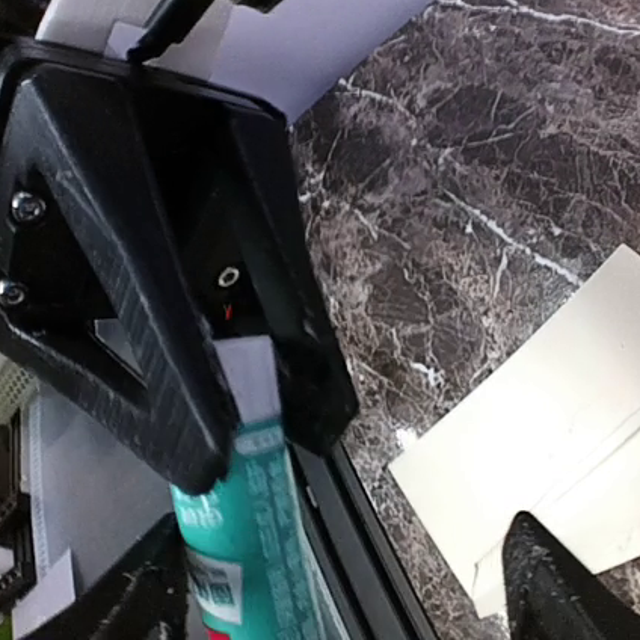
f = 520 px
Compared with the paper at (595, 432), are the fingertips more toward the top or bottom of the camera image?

bottom

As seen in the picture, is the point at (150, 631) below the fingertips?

yes

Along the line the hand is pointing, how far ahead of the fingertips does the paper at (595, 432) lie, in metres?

approximately 0.142 m

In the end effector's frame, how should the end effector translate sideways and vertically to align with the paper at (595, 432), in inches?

right 5.7 in, down 4.3 in

